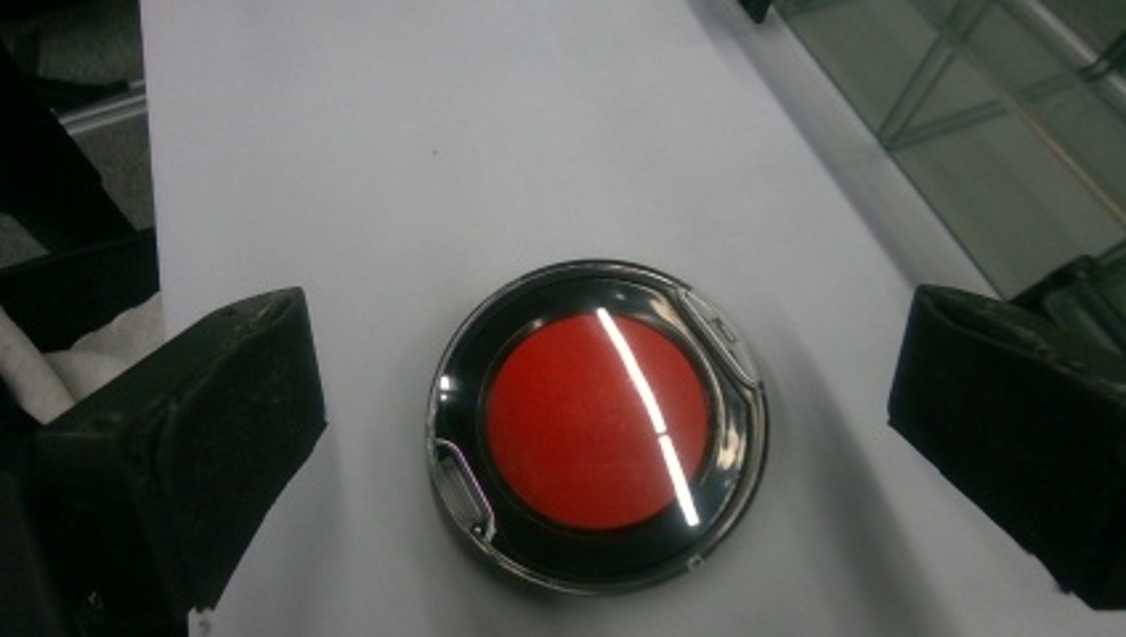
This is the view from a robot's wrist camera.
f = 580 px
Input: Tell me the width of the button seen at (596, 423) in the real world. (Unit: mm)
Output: Something like 63 millimeters.
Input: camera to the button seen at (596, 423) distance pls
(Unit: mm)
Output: Its depth is about 106 millimeters.
